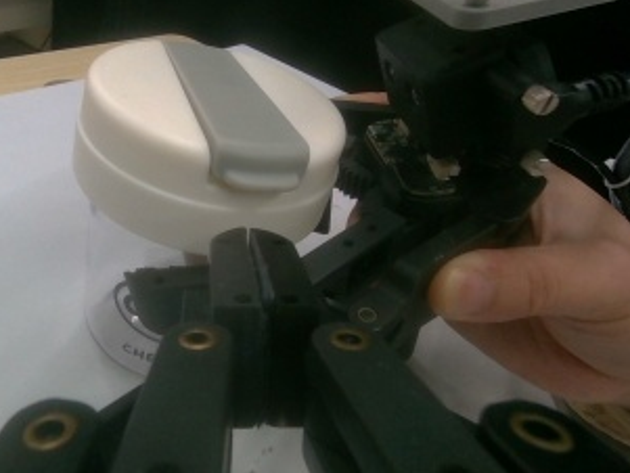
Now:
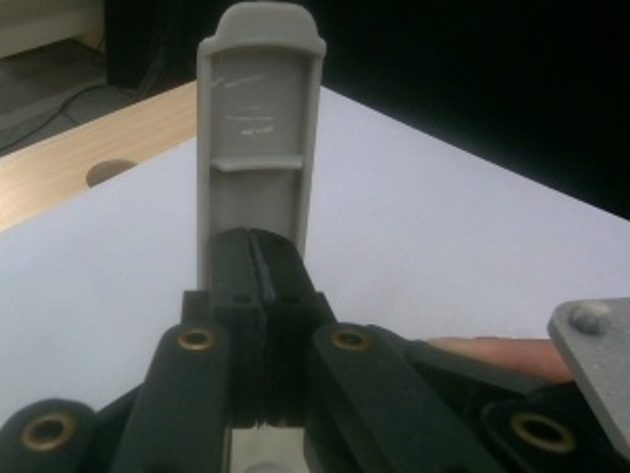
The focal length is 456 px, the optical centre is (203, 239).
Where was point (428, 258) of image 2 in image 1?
hidden
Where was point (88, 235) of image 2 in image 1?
[47, 115]
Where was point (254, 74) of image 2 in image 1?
out of view
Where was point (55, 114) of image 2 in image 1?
out of view
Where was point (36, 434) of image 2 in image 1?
on the gripper
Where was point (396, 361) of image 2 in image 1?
on the gripper
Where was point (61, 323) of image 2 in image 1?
[22, 165]
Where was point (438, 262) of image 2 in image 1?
hidden
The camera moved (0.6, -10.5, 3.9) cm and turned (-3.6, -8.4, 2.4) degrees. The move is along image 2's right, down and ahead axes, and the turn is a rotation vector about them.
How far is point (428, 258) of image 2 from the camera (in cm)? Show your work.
In image 1: hidden, so can't triangulate
Estimated depth ≈ 30.9 cm
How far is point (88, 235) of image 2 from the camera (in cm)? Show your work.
In image 1: (47, 115)
Lens distortion: small
With the camera's turn undone = (47, 115) rotated by (3.6, 8.4, -2.4) degrees = (111, 94)
Disparity in y = 94 − 235 = -141 px
Pixels from centre = 94 − 239 = -145 px
Depth = (focal length × move down − pixels from centre × move ahead) / disparity = (456 × (-10.5) − (-145) × 3.9) / (-141) = (-4788 − (-565.5)) / (-141) = -4222.5 / (-141) = 29.9 cm
